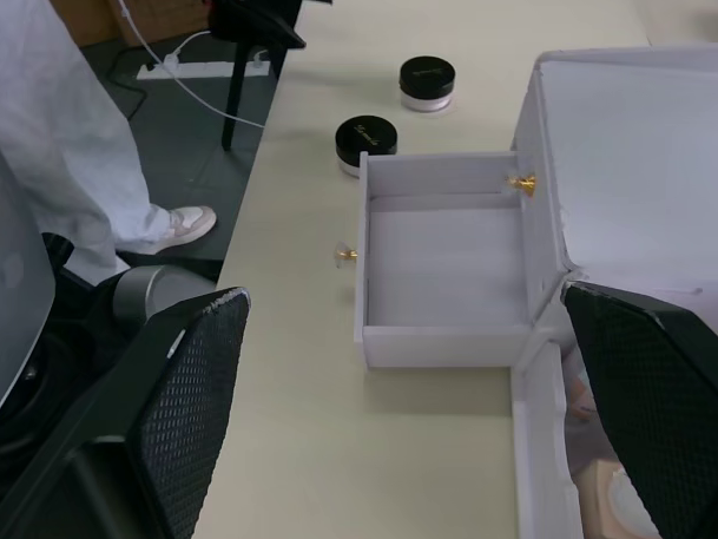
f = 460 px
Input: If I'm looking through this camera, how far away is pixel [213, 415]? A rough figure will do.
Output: roughly 3 in
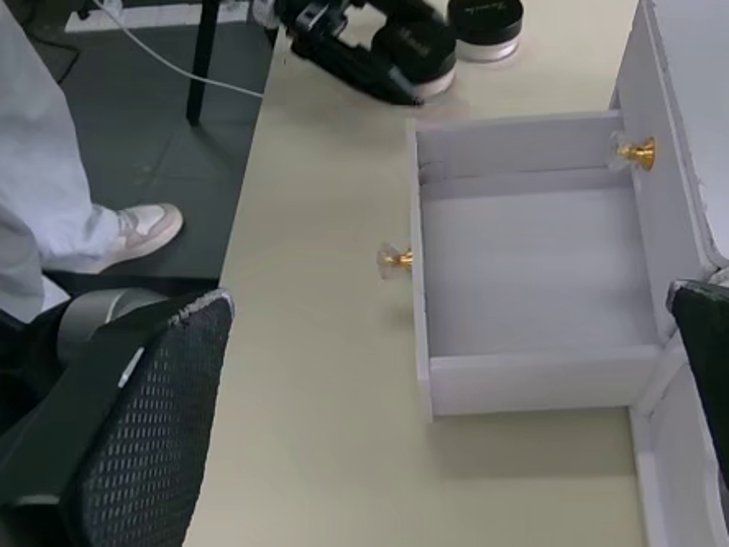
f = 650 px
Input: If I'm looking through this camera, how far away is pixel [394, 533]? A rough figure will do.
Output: roughly 11 in
